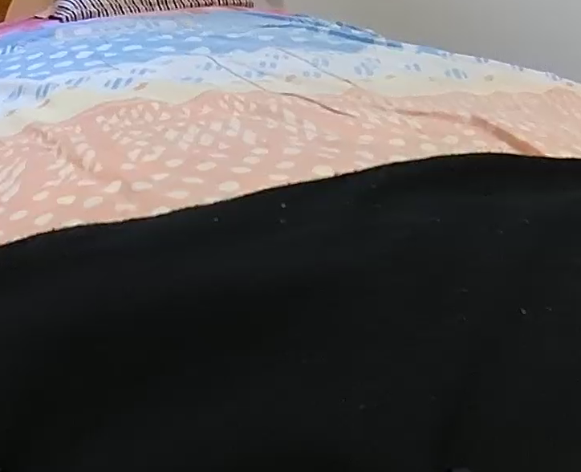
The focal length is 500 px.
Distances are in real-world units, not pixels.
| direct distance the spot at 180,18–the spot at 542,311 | 118.5 cm. |
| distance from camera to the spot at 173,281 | 13.7 cm. |
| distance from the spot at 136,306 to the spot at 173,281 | 1.4 cm. |
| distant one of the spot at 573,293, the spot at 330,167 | The spot at 330,167. |
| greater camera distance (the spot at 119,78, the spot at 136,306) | The spot at 119,78. |
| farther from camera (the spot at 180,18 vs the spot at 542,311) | The spot at 180,18. |
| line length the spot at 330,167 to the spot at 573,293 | 13.5 cm. |
